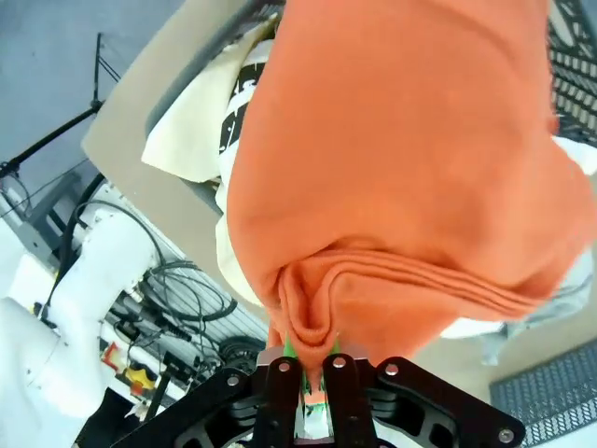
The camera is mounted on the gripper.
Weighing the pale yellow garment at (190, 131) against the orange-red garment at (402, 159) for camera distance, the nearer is the orange-red garment.
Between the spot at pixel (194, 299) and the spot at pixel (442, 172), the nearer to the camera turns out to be the spot at pixel (442, 172).
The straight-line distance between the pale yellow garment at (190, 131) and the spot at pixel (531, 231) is 207 mm.
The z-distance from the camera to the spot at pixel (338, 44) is 130 mm.
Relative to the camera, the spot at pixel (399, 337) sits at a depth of 149 mm.
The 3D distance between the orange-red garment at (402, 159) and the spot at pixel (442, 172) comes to 20 mm.
